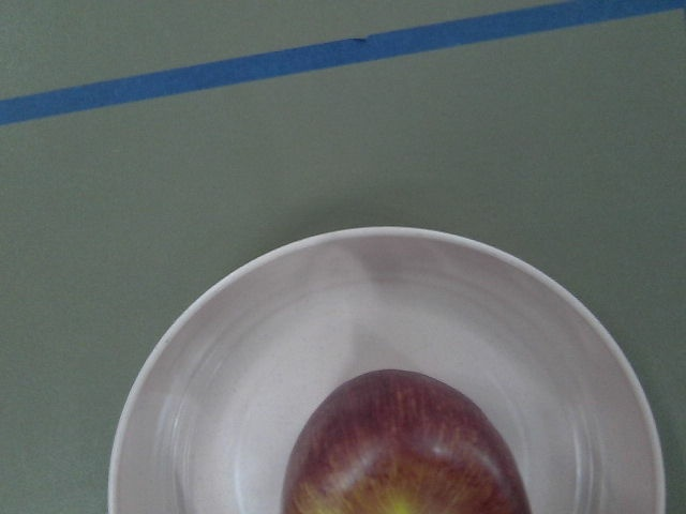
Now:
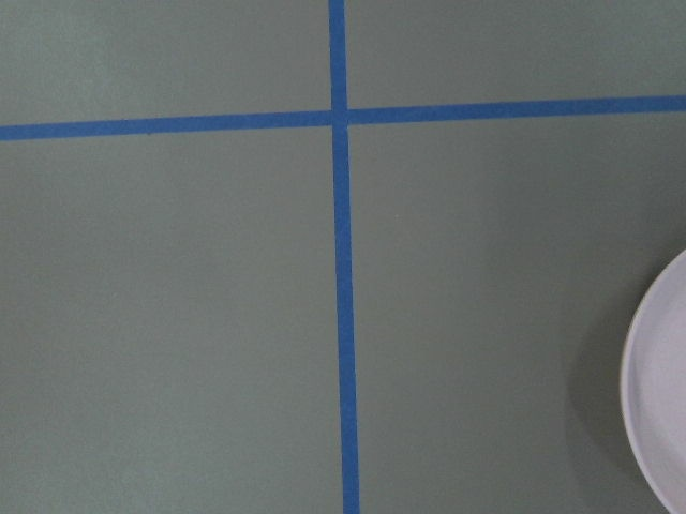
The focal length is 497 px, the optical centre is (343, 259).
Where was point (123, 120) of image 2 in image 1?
out of view
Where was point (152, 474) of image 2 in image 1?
out of view
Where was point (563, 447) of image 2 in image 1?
out of view
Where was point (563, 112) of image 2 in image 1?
[38, 113]
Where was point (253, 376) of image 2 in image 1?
out of view
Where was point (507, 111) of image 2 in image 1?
out of view
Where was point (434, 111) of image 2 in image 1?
out of view
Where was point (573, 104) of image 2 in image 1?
[52, 98]
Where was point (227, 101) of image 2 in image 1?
out of view
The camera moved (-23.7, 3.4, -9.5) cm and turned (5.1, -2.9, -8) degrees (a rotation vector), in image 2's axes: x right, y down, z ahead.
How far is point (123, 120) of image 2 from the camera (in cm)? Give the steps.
Same point in image 1: out of view, so can't triangulate
Depth by eye ≈ 31.9 cm
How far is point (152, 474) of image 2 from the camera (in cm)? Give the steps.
Same point in image 1: out of view, so can't triangulate
Depth by eye ≈ 30.9 cm
